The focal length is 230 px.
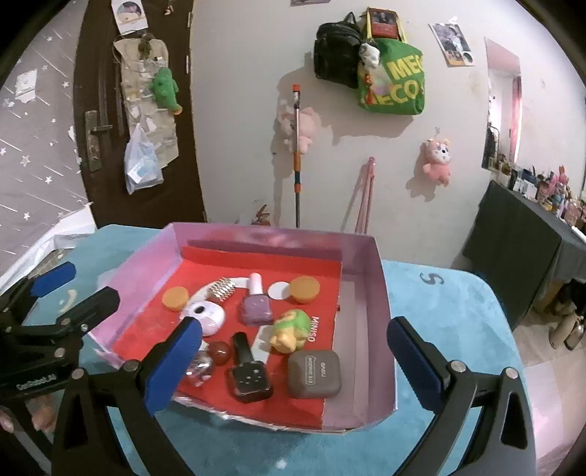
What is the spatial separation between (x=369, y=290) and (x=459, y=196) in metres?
1.23

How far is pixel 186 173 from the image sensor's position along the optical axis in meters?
1.21

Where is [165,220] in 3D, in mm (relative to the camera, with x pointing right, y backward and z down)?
(-716, -1106, -187)

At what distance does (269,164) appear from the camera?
121.1 cm

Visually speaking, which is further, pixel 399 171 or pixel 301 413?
pixel 399 171

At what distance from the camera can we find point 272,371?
199mm

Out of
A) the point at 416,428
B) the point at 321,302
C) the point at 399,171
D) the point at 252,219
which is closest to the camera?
the point at 416,428

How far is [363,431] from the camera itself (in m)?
0.14

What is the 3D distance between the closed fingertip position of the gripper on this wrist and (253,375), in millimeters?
94

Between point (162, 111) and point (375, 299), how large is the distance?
4.009ft

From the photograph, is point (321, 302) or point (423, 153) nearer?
point (321, 302)

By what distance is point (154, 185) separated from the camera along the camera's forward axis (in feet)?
2.89

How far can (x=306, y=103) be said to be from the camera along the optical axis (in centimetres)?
97.0

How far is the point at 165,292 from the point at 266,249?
15.5 cm

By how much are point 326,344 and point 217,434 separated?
14.5 centimetres

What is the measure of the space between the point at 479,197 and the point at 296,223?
1152 millimetres

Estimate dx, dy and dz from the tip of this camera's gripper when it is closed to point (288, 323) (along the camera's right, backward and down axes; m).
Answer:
(-0.006, -0.077, 0.030)

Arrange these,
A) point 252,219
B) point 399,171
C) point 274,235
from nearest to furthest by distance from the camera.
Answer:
point 274,235
point 399,171
point 252,219

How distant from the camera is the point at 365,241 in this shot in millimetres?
284

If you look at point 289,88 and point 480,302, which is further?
point 289,88

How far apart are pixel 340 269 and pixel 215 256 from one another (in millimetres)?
186

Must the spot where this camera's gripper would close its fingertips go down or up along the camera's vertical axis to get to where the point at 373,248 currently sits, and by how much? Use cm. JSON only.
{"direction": "up", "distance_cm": 4.4}

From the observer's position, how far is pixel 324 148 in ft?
3.58

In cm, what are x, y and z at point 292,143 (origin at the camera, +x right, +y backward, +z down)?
(-0.7, -101.5, -54.4)

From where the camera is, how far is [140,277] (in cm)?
26.5

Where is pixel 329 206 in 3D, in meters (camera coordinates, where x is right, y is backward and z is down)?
(0.206, -1.273, -0.276)

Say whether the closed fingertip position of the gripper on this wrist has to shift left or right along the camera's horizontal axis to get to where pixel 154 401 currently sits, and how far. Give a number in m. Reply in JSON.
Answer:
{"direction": "left", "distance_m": 0.050}
